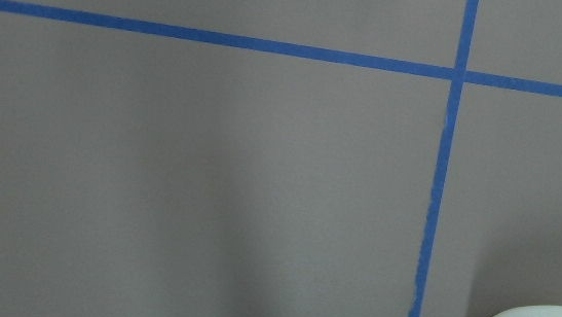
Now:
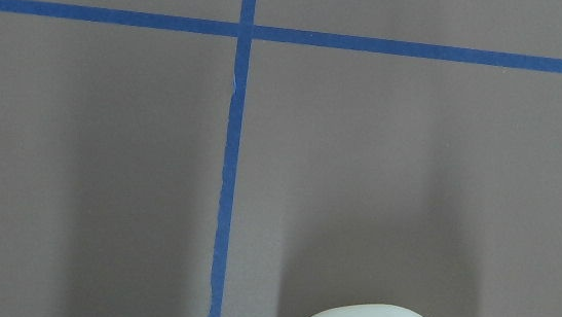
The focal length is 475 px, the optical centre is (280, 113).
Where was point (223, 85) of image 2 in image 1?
[435, 121]
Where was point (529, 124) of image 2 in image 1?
out of view
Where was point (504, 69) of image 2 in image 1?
out of view
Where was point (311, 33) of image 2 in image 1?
[516, 80]
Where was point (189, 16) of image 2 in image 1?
[411, 60]
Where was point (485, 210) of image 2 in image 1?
out of view
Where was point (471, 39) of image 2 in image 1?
out of view
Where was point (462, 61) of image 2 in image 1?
out of view
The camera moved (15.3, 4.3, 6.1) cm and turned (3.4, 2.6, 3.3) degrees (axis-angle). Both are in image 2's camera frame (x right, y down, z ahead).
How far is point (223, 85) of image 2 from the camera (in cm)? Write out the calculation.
In image 1: (435, 121)
Lens distortion: small
With the camera's turn undone = (435, 121) rotated by (-3.4, -2.6, -3.3) degrees = (413, 141)
Shift in x = 413 - 223 = 190 px
Pixels from centre = 413 - 280 = 133 px
Depth = (focal length * move right - pixels from centre * move ahead) / shift = (475 * 15.3 - 133 * 6.1) / 190 = (7267.5 - 811.3) / 190 = 6456.2 / 190 = 34.0 cm
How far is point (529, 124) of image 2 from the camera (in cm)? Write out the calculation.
In image 1: out of view, so can't triangulate
Depth: about 34.5 cm
